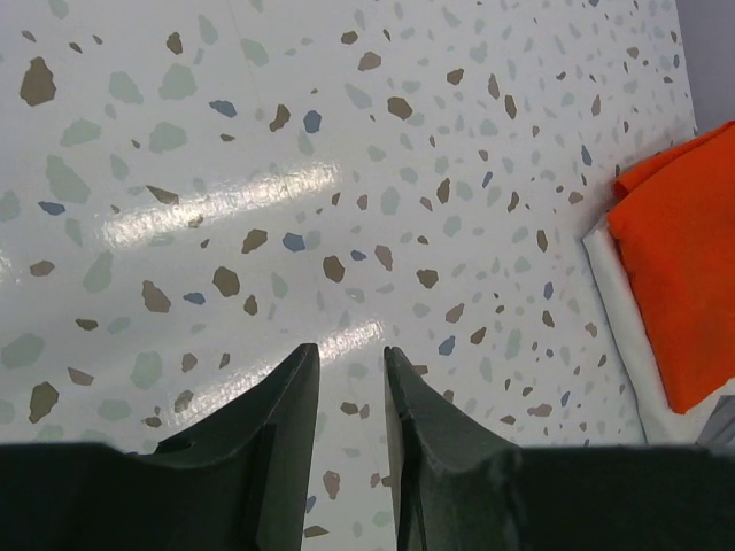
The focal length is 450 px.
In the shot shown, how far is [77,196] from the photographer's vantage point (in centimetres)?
23.5

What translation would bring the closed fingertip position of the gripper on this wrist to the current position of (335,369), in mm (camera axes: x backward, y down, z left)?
(-158, 37, 18)

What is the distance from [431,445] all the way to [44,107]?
0.867 feet

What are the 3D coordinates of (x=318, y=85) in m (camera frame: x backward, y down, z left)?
(-0.298, -0.130, 0.038)

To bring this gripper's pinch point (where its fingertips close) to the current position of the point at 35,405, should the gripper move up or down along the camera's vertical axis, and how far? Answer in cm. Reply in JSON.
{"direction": "down", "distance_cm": 4.0}

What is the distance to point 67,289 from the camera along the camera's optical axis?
0.233 meters

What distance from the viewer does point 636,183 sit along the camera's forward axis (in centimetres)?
42.8

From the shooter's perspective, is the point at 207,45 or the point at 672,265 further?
the point at 672,265

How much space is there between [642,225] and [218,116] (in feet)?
1.163

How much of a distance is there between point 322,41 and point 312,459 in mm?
281

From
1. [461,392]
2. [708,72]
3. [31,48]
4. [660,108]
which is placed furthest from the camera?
[708,72]

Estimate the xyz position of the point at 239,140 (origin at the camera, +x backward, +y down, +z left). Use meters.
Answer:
(-0.274, -0.085, 0.083)

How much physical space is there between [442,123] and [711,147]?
296 mm

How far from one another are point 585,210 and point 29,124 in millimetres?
428

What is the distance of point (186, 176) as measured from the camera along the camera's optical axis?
0.260m

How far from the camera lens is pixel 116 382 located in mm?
244

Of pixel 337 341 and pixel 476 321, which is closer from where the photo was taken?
pixel 337 341

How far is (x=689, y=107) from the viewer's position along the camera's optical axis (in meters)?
0.512

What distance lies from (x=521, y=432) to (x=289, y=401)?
0.347 m

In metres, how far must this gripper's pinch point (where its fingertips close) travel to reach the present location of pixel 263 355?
0.150

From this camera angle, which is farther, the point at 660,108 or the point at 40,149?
the point at 660,108

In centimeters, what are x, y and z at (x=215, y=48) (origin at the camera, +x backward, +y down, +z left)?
(-26.7, -13.9, 9.6)

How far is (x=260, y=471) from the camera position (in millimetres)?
69

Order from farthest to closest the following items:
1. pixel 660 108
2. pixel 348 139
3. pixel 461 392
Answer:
pixel 660 108 > pixel 461 392 > pixel 348 139

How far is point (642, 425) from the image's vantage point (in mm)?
473

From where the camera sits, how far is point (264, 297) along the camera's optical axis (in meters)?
0.283

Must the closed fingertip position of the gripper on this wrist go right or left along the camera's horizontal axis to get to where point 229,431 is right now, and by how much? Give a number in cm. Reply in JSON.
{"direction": "left", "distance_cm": 1.8}
